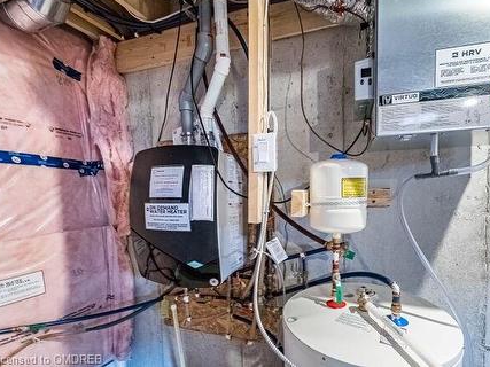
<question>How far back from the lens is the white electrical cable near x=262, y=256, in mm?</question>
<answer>1092</answer>
